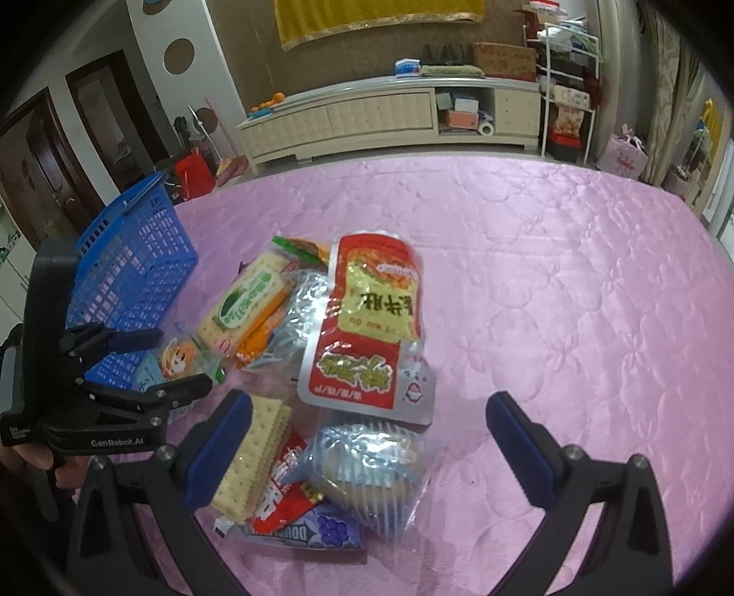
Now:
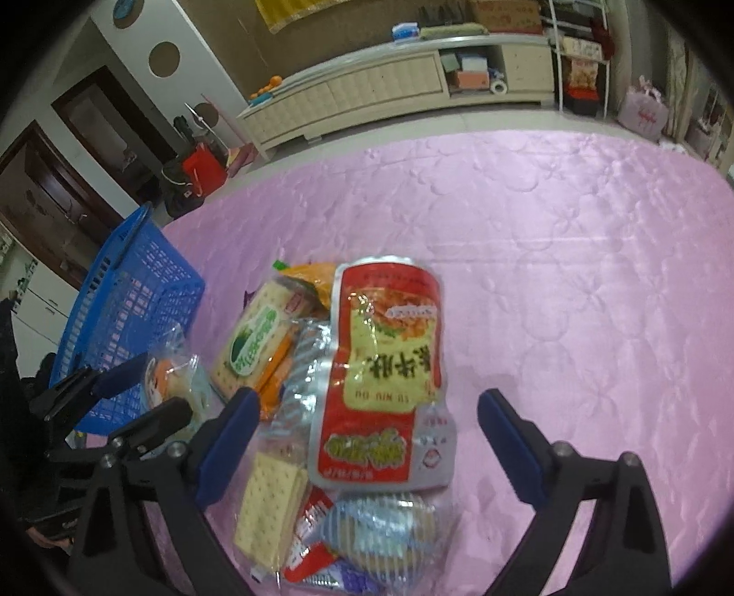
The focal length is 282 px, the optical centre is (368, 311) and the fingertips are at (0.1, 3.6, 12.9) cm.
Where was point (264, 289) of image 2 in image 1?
[260, 258]
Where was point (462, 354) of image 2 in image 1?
[438, 314]
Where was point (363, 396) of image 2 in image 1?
[356, 322]
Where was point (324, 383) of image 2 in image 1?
[320, 312]
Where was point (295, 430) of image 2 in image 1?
[287, 355]
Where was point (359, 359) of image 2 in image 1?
[353, 295]
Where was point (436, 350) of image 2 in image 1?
[417, 306]
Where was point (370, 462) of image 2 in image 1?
[359, 382]
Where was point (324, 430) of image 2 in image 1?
[318, 349]
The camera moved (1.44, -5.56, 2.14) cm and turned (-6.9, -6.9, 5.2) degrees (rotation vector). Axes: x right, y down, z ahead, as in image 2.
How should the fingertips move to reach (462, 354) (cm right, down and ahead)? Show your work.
Same point in image 1: (438, 314)
Lens distortion: small
Without the rotation = (438, 314) rotated by (6.9, 6.9, -5.2) degrees = (474, 271)
Parallax in y = 271 - 354 = -83 px
Pixels from centre = 271 - 311 = -40 px
Depth = (focal length * move down - pixels from centre * move ahead) / parallax = (282 * (-5.56) - (-40) * 2.14) / (-83) = (-1567.92 - (-85.6)) / (-83) = -1482.32 / (-83) = 17.9 cm
Right of the camera: about 6.3 cm
Down from the camera: about 2.9 cm
From the fingertips = (right, down, depth) - fingertips = (6.3, 2.9, 17.9) - (0.1, 3.6, 12.9) = (6.2, -0.7, 5.0) cm
Between the fingers? no
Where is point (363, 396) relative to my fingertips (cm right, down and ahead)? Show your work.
Same point in image 1: (356, 322)
Lens distortion: small
Without the rotation = (356, 322) rotated by (6.9, 6.9, -5.2) degrees = (390, 287)
Parallax in y = 287 - 396 = -109 px
Pixels from centre = 287 - 311 = -24 px
Depth = (focal length * move down - pixels from centre * move ahead) / parallax = (282 * (-5.56) - (-24) * 2.14) / (-109) = (-1567.92 - (-51.36)) / (-109) = -1516.56 / (-109) = 13.9 cm
Right of the camera = (x - centre x) * depth / focal length = (363 - 368) * 13.9 / 282 = -0.2 cm
Down from the camera = (y - centre y) * depth / focal length = (396 - 311) * 13.9 / 282 = 4.2 cm
From the fingertips = (right, down, depth) - fingertips = (-0.2, 4.2, 13.9) - (0.1, 3.6, 12.9) = (-0.3, 0.6, 1.0) cm
Between the fingers? maybe
